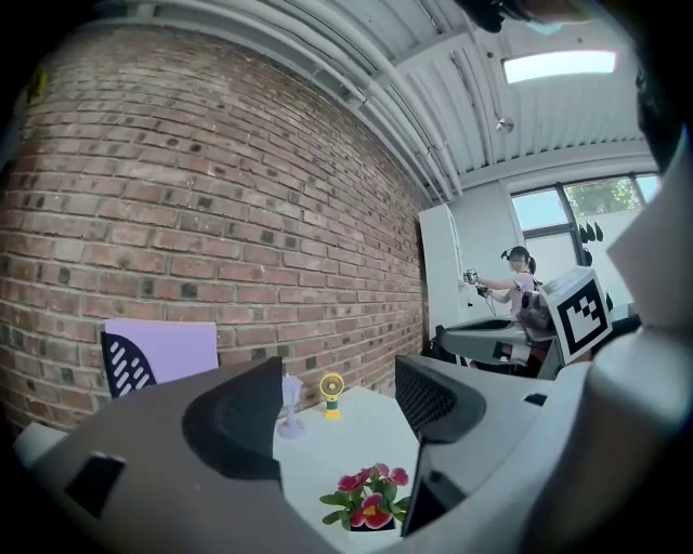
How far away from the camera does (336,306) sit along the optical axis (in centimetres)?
64.6

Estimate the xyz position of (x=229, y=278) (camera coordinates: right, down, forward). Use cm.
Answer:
(-31.2, 0.4, 38.4)

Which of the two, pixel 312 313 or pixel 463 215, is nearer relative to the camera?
pixel 312 313

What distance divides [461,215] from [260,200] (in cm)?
270.1

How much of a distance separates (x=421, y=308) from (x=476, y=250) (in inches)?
57.96

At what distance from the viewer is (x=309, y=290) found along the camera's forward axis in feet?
1.85

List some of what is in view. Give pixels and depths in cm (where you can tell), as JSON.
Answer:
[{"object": "purple tray", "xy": [164, 352]}, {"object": "clear stand", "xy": [291, 416]}, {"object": "person", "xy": [520, 284]}, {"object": "yellow fan", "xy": [330, 394], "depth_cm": 46.3}, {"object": "flowers", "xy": [368, 504]}, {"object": "desk", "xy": [353, 438]}]

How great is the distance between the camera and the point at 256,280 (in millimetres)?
438

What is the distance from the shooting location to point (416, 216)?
1.54 metres

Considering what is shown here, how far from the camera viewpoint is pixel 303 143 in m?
0.60

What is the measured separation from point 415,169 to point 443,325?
181.9cm

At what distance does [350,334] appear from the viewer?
684mm

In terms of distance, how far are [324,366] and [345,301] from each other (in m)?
0.28

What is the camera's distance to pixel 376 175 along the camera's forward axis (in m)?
1.04

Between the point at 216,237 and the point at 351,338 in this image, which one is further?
the point at 351,338

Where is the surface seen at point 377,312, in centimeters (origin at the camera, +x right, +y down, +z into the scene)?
(16.8, 18.6, 84.6)

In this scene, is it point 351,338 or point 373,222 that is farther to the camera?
point 373,222

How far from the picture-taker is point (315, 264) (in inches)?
23.51
